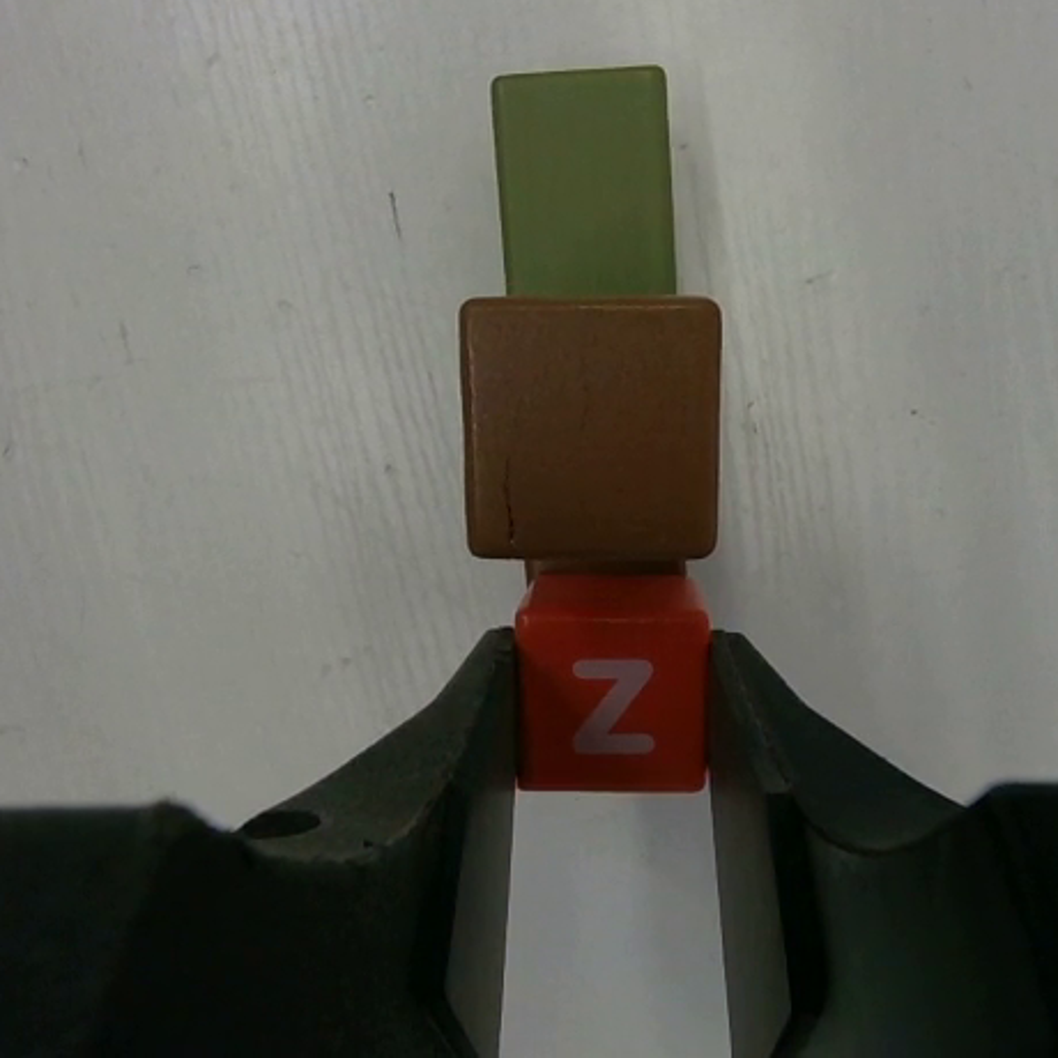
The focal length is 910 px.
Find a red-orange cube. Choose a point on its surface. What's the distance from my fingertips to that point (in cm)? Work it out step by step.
Where the fingertips would meet: pixel (621, 629), depth ~ 14.9 cm
Red-orange cube: pixel (608, 645), depth ~ 13.5 cm
Ahead = object depth - fingertip depth = 13.5 - 14.9 = -1.4 cm
Right of the fingertips ~ -0.2 cm
Down from the fingertips ~ 0.1 cm
Total distance = sqrt(ahead**2 + right**2 + down**2) = sqrt((-1.4)**2 + (-0.2)**2 + 0.1**2) = 1.4 cm
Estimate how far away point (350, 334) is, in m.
0.18
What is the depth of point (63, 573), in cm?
19.5
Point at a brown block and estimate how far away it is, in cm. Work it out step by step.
Pixel: (589, 392)
Edges: (589, 300), (589, 557)
Size in pixels = 557 - 300 = 257 px
True size ~ 2.9 cm
Depth = focal length * true size / size in pixels = 910 * 2.9 / 257 = 10.3 cm
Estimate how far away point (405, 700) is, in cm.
19.9
